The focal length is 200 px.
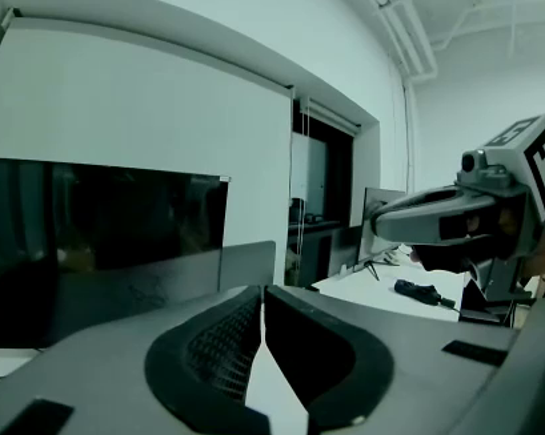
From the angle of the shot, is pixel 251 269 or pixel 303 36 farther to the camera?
pixel 303 36

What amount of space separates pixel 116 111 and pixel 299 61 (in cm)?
82.7

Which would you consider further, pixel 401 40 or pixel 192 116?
pixel 401 40

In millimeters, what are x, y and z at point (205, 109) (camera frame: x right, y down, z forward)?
(-263, -424, 698)

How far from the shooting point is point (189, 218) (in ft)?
1.353

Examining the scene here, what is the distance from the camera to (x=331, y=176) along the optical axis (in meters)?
1.711

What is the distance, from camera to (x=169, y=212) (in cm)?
37.9

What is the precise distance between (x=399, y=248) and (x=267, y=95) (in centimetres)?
155.3

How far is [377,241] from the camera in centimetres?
109.0

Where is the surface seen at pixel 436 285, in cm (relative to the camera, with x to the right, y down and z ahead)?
(85.7, 37.8, 89.5)

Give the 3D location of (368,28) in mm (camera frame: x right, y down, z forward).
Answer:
(1008, -1863, 1405)

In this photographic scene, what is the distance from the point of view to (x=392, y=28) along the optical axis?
1328 millimetres

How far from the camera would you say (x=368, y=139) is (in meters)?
1.582

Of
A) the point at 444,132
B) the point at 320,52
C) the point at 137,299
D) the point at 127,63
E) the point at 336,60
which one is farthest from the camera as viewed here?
the point at 444,132

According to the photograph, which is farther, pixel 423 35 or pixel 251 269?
pixel 423 35

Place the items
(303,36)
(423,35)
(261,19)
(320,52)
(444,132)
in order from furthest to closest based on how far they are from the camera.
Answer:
(444,132)
(423,35)
(320,52)
(303,36)
(261,19)

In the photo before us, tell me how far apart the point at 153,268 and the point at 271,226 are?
67.9 centimetres

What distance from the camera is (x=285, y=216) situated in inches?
42.58

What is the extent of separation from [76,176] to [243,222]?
68.1 cm

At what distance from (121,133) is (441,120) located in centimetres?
337.2

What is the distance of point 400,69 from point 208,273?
128.28 inches

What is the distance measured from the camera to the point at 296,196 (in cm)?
139.1

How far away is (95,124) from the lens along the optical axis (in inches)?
18.22
